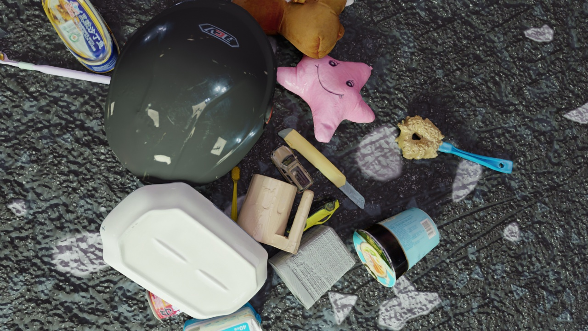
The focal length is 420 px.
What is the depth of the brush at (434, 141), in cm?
80.1
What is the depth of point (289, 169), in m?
0.725
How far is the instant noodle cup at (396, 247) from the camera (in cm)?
74.2
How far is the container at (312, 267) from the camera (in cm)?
71.5
